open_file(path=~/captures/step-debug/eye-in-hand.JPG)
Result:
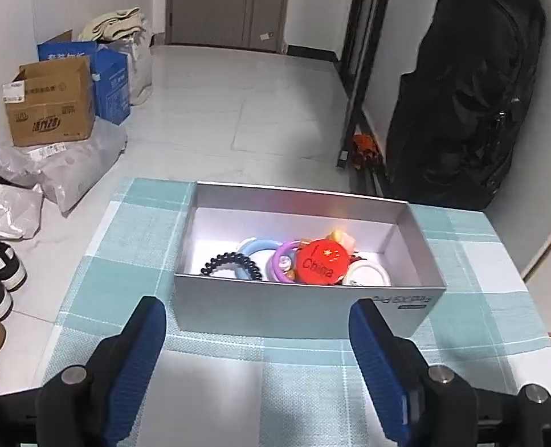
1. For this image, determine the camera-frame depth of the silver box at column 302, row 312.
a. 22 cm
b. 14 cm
a.
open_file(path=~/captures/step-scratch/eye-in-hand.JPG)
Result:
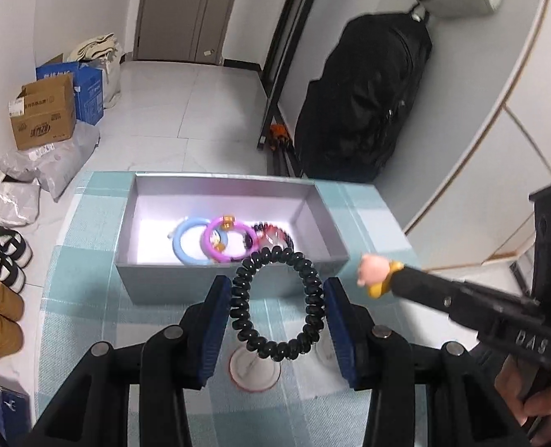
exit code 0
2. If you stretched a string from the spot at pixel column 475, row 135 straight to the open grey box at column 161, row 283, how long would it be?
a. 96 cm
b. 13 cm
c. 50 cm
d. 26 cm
c.
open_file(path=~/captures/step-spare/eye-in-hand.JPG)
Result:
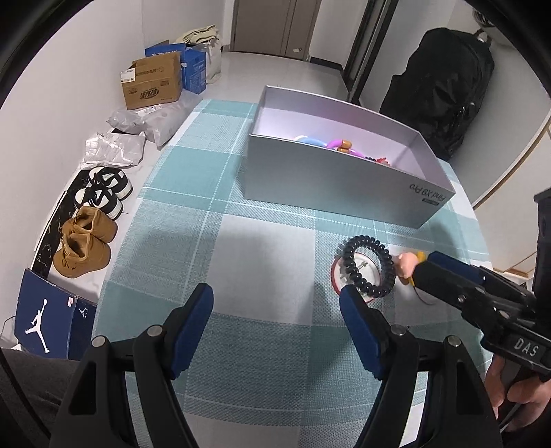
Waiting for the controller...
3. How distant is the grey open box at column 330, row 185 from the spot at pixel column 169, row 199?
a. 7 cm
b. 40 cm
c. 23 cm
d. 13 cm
d.
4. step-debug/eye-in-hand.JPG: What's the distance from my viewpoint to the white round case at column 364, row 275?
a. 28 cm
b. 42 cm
a.
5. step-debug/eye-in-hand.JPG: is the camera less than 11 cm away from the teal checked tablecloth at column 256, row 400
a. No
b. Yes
a.
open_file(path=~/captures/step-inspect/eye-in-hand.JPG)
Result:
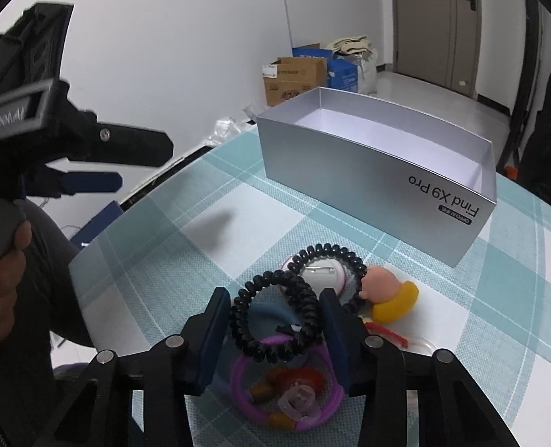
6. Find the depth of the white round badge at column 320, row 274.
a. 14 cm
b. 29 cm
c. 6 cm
a.
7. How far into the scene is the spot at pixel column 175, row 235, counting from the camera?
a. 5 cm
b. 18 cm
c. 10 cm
b.
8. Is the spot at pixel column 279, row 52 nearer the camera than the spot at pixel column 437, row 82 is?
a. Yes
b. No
a.
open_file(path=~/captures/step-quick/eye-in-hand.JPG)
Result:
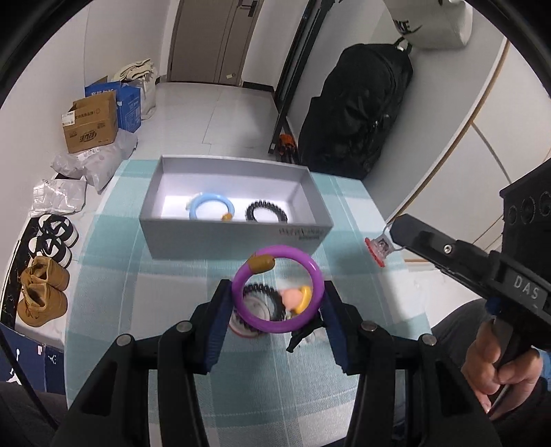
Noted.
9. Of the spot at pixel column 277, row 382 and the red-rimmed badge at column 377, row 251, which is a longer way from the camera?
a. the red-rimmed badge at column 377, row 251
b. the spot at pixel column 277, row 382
b.
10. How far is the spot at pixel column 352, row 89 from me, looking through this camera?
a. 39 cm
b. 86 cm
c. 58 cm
a.
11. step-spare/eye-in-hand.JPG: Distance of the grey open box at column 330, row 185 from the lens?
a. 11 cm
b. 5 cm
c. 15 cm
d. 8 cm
c.
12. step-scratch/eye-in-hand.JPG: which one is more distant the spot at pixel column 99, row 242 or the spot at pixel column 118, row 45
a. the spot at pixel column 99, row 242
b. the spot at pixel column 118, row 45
b.
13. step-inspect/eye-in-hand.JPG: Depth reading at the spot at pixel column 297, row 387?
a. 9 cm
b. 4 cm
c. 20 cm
a.
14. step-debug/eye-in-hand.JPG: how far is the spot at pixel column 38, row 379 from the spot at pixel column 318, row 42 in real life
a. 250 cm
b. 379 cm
a.
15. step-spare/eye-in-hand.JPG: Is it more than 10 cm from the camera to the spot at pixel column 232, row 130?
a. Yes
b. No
a.
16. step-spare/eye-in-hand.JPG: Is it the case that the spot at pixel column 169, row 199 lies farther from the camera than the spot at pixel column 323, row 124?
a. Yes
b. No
b.
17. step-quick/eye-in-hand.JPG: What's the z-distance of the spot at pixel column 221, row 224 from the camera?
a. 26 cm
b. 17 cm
b.
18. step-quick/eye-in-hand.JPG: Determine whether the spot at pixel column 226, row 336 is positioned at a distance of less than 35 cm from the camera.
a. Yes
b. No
a.
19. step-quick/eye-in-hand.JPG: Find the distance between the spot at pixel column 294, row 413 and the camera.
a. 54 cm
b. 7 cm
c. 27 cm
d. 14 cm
d.
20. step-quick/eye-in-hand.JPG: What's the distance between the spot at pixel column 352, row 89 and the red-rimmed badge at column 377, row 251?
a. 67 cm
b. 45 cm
b.
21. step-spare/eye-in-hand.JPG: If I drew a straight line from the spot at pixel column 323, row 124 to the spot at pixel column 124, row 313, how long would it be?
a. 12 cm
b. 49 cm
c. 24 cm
c.
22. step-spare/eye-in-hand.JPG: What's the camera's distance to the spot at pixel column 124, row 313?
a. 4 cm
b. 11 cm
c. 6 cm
b.
